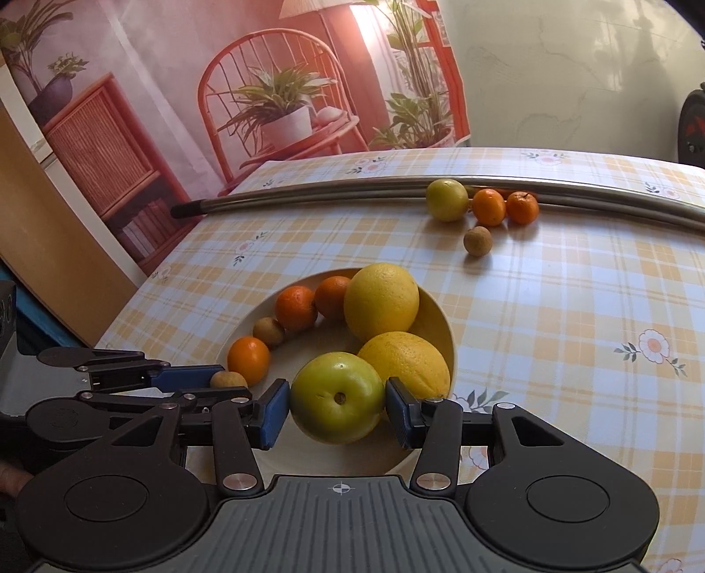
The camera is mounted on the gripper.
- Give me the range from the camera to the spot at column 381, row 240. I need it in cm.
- 35.2 cm
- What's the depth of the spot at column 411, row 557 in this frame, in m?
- 0.039 m
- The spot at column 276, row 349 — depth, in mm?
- 288 mm
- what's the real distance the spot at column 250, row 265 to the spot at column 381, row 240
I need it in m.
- 0.172 m
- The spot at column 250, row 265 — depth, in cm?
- 41.2 cm
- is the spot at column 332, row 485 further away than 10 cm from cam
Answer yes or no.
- No
